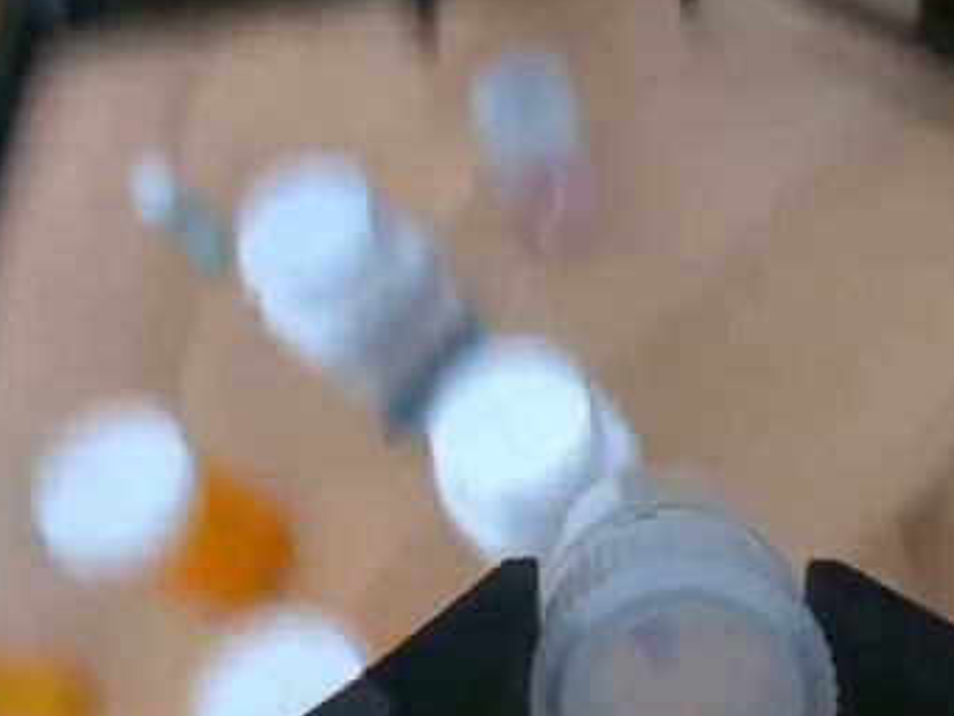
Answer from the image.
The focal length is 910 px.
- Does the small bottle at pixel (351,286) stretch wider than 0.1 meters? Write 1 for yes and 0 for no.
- 0
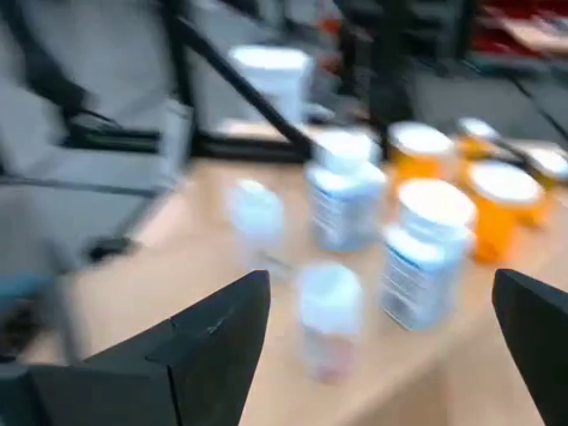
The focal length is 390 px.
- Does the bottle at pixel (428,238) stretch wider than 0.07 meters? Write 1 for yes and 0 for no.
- 0
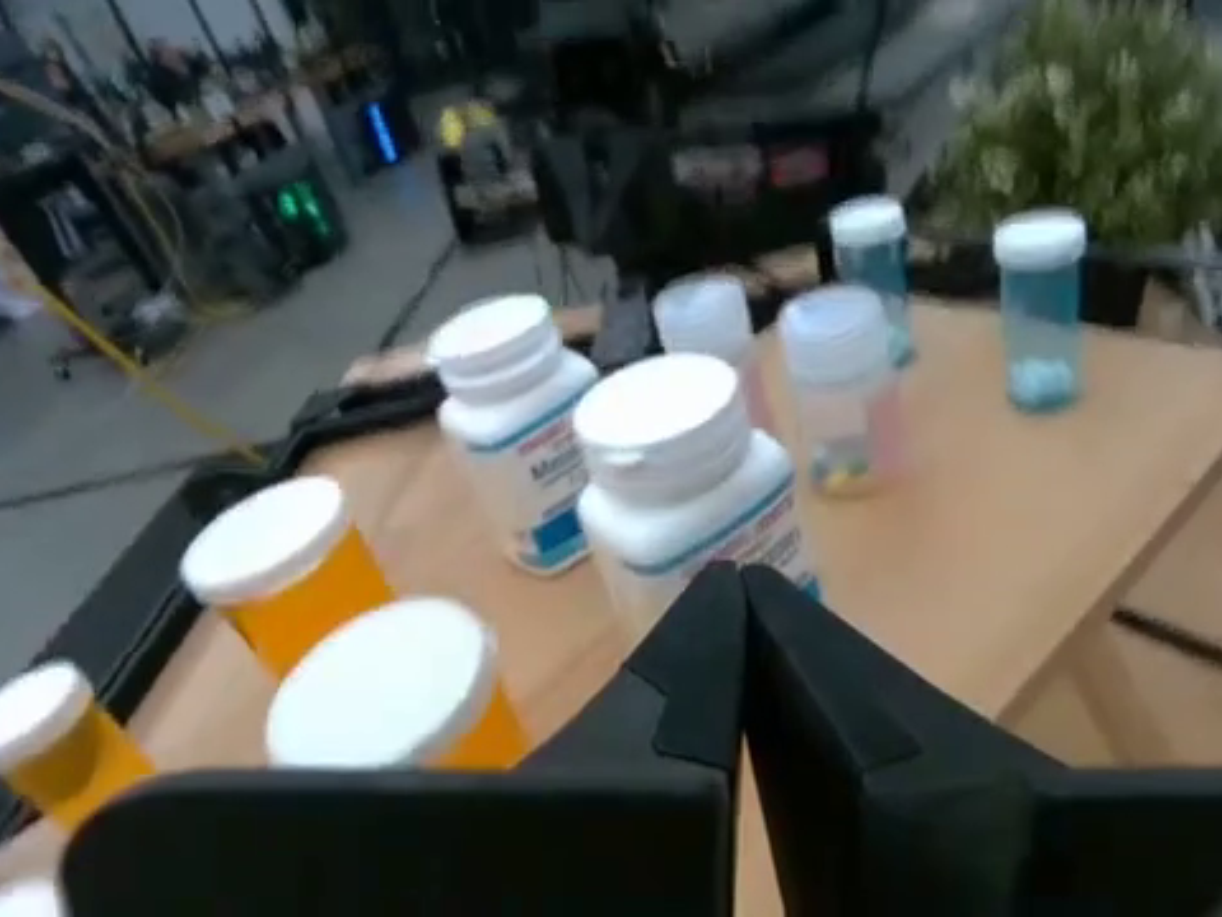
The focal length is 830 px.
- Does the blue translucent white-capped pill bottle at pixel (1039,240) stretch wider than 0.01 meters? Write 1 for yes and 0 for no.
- 1
